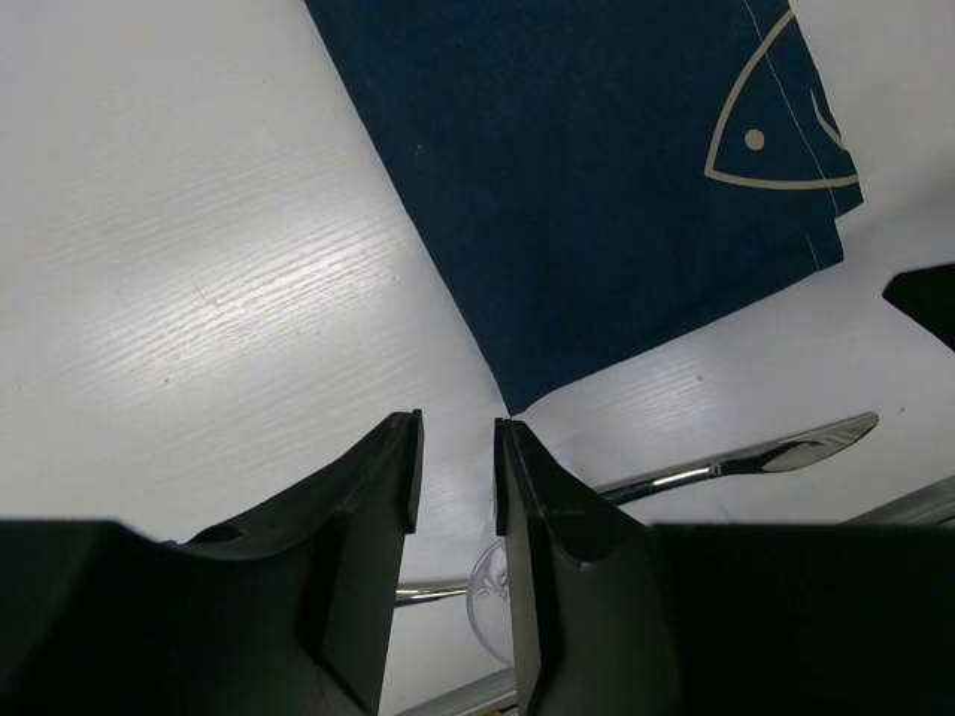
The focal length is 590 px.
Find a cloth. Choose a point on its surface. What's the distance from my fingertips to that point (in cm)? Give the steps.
Where the fingertips would meet: pixel (453, 429), depth ≈ 14.9 cm
Cloth: pixel (618, 170), depth ≈ 32.2 cm
Forward = object depth − fingertip depth = 32.2 − 14.9 = 17.3 cm
Right of the fingertips ≈ 8.4 cm
Down from the fingertips ≈ -12.3 cm
Total distance = √(forward² + right² + down²) = √(17.3² + 8.4² + (-12.3)²) = 22.8 cm
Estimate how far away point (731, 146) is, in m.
0.323
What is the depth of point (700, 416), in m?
0.363
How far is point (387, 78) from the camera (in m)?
0.297
